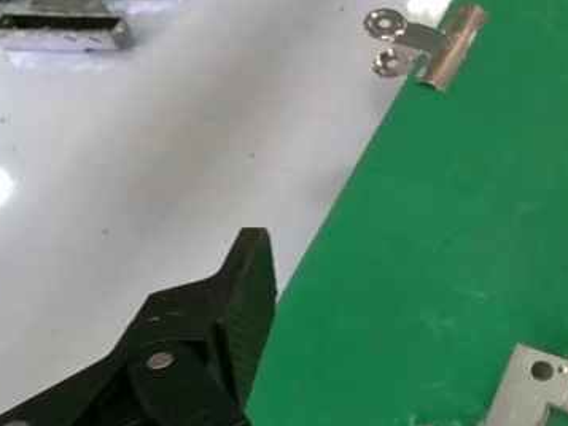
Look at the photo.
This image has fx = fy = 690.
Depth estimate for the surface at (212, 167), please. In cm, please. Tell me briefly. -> The z-distance from the camera to the surface at (212, 167) is 52.6 cm.
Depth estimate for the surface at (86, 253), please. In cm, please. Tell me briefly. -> The z-distance from the camera to the surface at (86, 253) is 50.0 cm.
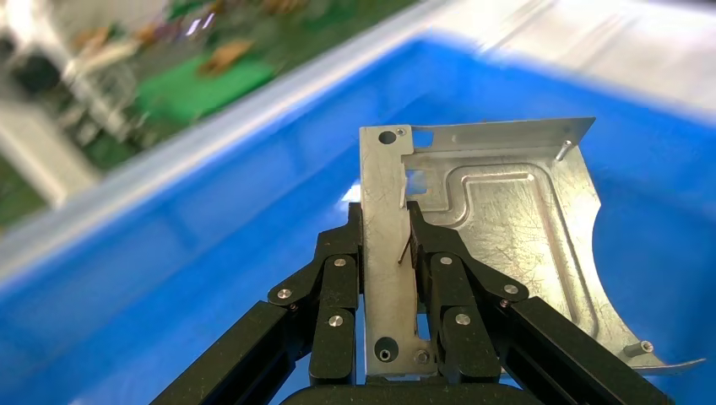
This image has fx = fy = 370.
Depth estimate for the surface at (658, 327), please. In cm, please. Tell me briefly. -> The z-distance from the camera to the surface at (658, 327) is 23.3 cm.
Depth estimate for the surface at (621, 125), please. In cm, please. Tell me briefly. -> The z-distance from the camera to the surface at (621, 125) is 33.1 cm.
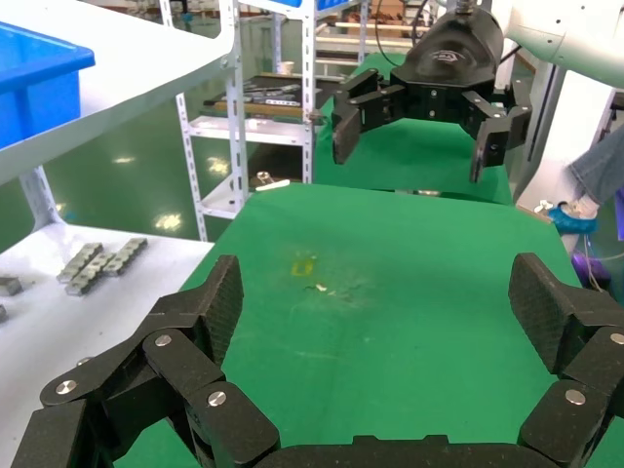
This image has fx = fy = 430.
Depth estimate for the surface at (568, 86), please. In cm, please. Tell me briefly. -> The z-distance from the camera to the surface at (568, 86) is 149.3 cm.
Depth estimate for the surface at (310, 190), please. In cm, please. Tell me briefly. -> The z-distance from the camera to the surface at (310, 190) is 89.0 cm.
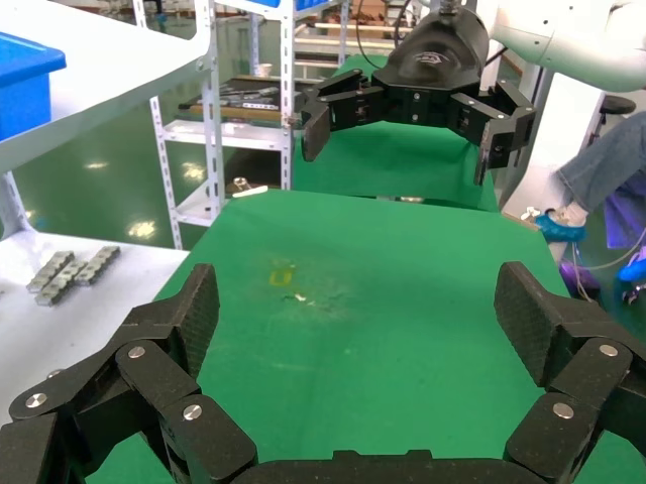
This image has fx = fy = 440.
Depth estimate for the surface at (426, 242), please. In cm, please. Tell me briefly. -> The z-distance from the camera to the surface at (426, 242) is 76.7 cm.
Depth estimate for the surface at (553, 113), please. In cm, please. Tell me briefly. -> The z-distance from the camera to the surface at (553, 113) is 158.8 cm.
